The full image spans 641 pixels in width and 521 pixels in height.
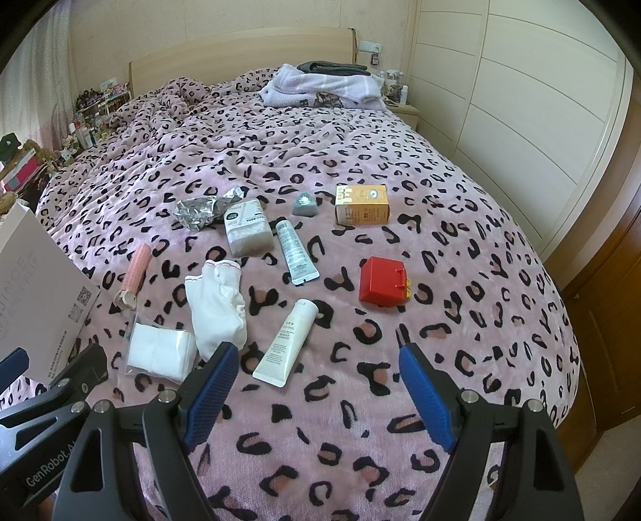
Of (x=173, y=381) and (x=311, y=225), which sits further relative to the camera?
(x=311, y=225)

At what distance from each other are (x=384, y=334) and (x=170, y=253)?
1.073 ft

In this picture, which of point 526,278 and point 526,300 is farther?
point 526,278

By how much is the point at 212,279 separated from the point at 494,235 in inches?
19.04

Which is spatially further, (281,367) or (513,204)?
(513,204)

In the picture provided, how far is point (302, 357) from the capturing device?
26.6 centimetres

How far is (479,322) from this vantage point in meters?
0.301

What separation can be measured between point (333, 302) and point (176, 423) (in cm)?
26.4

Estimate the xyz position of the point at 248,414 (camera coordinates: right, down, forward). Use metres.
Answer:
(-0.076, 0.160, 0.219)

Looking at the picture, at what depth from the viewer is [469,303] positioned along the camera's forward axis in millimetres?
320

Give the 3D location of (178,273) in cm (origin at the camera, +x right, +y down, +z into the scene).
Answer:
(-20.0, 1.7, 31.3)

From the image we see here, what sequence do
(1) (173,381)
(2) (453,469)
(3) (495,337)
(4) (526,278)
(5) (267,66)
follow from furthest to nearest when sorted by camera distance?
(5) (267,66)
(4) (526,278)
(3) (495,337)
(1) (173,381)
(2) (453,469)

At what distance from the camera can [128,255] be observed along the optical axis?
0.335 metres

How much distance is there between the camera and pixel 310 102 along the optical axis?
88.7 cm

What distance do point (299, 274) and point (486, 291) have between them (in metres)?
0.292

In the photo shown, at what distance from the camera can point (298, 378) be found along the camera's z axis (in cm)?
24.7

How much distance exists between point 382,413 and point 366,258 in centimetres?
20.9

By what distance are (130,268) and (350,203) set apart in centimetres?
34.7

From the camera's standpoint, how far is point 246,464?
0.182 meters

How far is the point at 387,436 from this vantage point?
20.9cm

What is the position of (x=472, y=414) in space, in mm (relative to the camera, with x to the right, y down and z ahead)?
(49, 48, 58)

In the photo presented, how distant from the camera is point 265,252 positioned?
35.9 cm

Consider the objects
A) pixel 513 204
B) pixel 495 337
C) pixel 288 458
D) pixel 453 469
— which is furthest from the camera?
pixel 513 204
